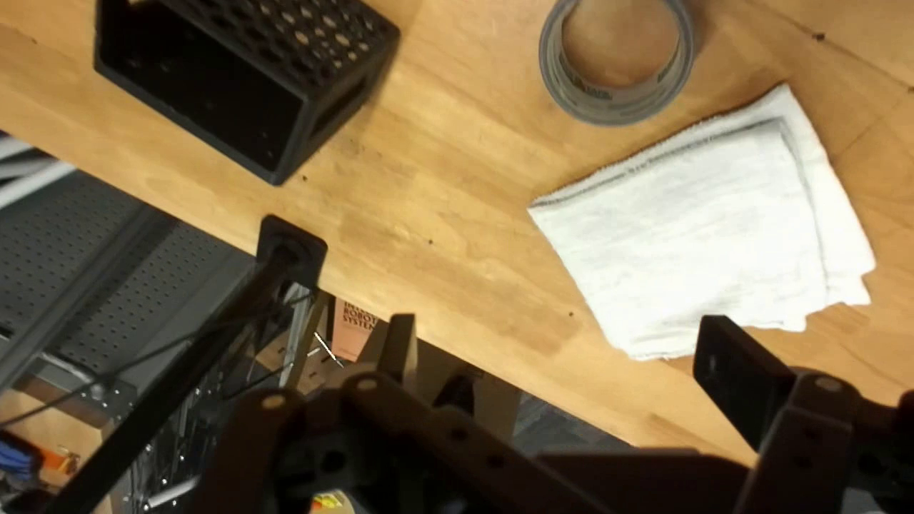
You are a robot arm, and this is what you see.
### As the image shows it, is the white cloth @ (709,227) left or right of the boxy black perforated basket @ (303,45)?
Right.

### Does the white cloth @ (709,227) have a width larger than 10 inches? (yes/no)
No.

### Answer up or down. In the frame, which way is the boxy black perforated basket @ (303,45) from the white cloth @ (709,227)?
Up.

